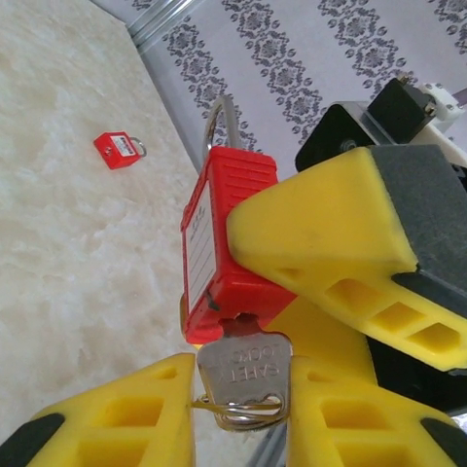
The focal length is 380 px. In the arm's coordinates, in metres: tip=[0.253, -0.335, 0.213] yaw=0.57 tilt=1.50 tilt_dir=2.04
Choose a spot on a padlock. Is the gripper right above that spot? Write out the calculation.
Padlock: pixel (217, 260)
Where the gripper would land: (241, 376)
Error right in the picture ≈ -0.025 m
Error up in the picture ≈ 0.010 m
Picture right, in the arm's axes = (cos(yaw), sin(yaw)) = (cos(0.57), sin(0.57)) = (0.842, 0.540)
Picture up, in the arm's axes = (-sin(yaw), cos(yaw)) = (-0.540, 0.842)
Move = error right * picture right + error up * picture up = -0.025 * (0.842, 0.540) + 0.010 * (-0.540, 0.842) = (-0.026, -0.005) m
Goal = tip + move = (0.253, -0.335) + (-0.026, -0.005) = (0.227, -0.340) m
Distance to move = sqrt((-0.026)^2 + (-0.005)^2) = 0.026 m
Lined up (within 0.02 m)? 0.026 >= 0.02, so no
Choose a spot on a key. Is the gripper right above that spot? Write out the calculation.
Key: pixel (243, 363)
Where the gripper would land: (241, 376)
Error right in the picture ≈ -0.005 m
Error up in the picture ≈ -0.003 m
Picture right, in the arm's axes = (cos(yaw), sin(yaw)) = (cos(0.57), sin(0.57)) = (0.842, 0.540)
Picture up, in the arm's axes = (-sin(yaw), cos(yaw)) = (-0.540, 0.842)
Move = error right * picture right + error up * picture up = -0.005 * (0.842, 0.540) + (-0.003) * (-0.540, 0.842) = (-0.003, -0.005) m
Goal = tip + move = (0.253, -0.335) + (-0.003, -0.005) = (0.250, -0.340) m
Distance to move = sqrt((-0.003)^2 + (-0.005)^2) = 0.006 m
Lined up (within 0.02 m)? 0.006 < 0.02, so yes
